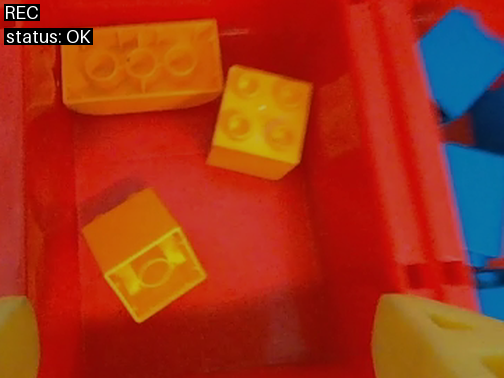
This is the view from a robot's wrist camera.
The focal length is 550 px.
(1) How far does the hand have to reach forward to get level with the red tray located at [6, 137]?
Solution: about 72 mm
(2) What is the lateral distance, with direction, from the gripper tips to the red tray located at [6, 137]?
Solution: 57 mm to the left
